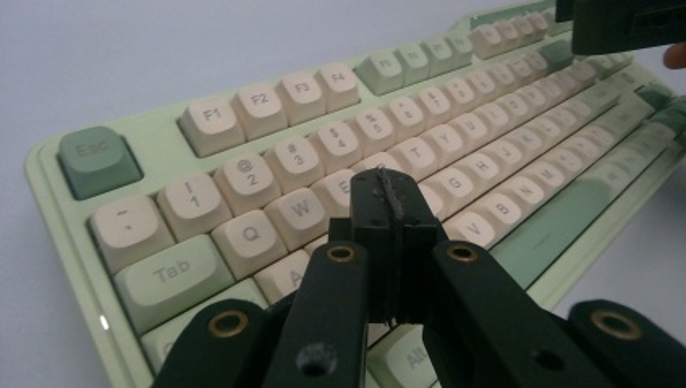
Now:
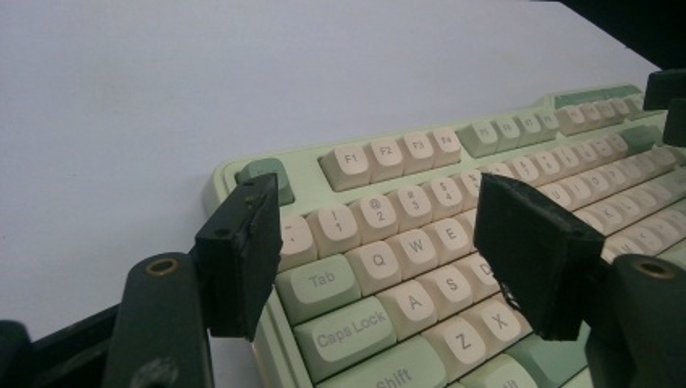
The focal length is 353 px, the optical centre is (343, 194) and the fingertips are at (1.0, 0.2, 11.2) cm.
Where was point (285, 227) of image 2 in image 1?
[115, 214]
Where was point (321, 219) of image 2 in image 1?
[169, 195]
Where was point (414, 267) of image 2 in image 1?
[299, 234]
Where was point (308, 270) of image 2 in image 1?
[152, 263]
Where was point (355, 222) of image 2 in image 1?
[217, 192]
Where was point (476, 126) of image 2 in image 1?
[375, 58]
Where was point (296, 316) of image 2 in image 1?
[141, 322]
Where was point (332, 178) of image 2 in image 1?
[195, 142]
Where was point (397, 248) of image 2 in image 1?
[275, 215]
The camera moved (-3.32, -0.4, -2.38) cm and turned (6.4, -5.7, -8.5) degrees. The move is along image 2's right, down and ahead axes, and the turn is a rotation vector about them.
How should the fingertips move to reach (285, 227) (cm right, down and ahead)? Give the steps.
Match in image 1: (115, 214)
Lens distortion: small
Without the rotation = (115, 214) rotated by (-6.4, 5.7, 8.5) degrees = (157, 222)
Shift in x = 157 - 285 = -128 px
Pixels from centre = 157 - 343 = -186 px
Depth = (focal length * move right - pixels from centre * move ahead) / shift = (353 * (-3.32) - (-186) * (-2.38)) / (-128) = (-1171.96 - 442.68) / (-128) = -1614.64 / (-128) = 12.6 cm
Right of the camera = (x - centre x) * depth / focal length = (285 - 343) * 12.6 / 353 = -2.1 cm
Down from the camera = (y - centre y) * depth / focal length = (227 - 194) * 12.6 / 353 = 1.2 cm
From the fingertips = (right, down, depth) - fingertips = (-2.1, 1.2, 12.6) - (1.0, 0.2, 11.2) = (-3.1, 1.0, 1.4) cm
If I closed now, would that point be between the fingertips? maybe
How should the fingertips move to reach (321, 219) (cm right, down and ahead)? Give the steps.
Match in image 1: (169, 195)
Lens distortion: small
Without the rotation = (169, 195) rotated by (-6.4, 5.7, 8.5) degrees = (209, 211)
Shift in x = 209 - 321 = -112 px
Pixels from centre = 209 - 343 = -134 px
Depth = (focal length * move right - pixels from centre * move ahead) / shift = (353 * (-3.32) - (-134) * (-2.38)) / (-112) = (-1171.96 - 318.92) / (-112) = -1490.88 / (-112) = 13.3 cm
Right of the camera = (x - centre x) * depth / focal length = (321 - 343) * 13.3 / 353 = -0.8 cm
Down from the camera = (y - centre y) * depth / focal length = (219 - 194) * 13.3 / 353 = 0.9 cm
From the fingertips = (right, down, depth) - fingertips = (-0.8, 0.9, 13.3) - (1.0, 0.2, 11.2) = (-1.8, 0.7, 2.1) cm
If I closed now, would that point be between the fingertips? no
